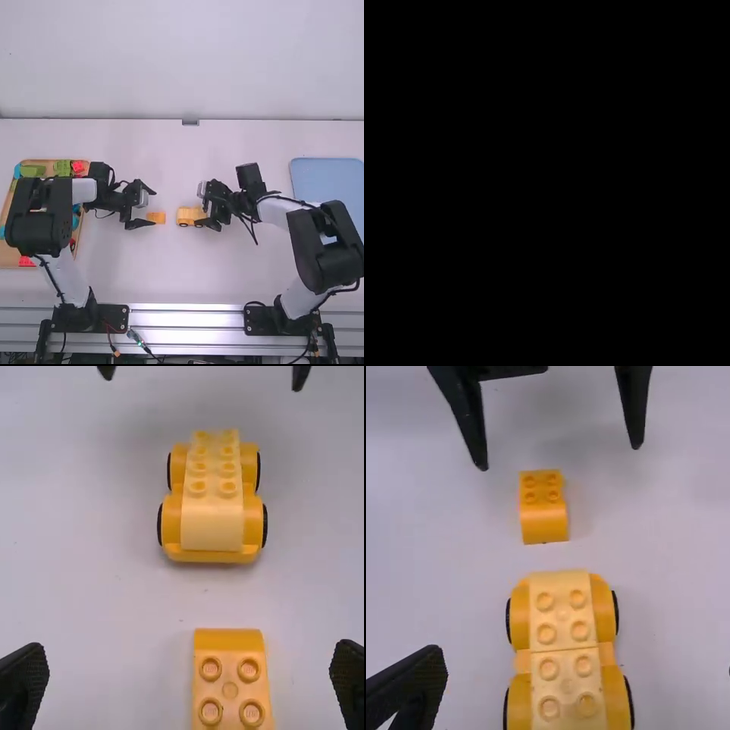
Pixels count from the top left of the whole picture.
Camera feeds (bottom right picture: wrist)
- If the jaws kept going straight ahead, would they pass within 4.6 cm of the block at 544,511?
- yes
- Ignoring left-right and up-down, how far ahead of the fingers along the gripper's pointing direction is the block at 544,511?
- Around 12.3 cm forward.
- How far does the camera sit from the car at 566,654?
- Approximately 13.6 cm.
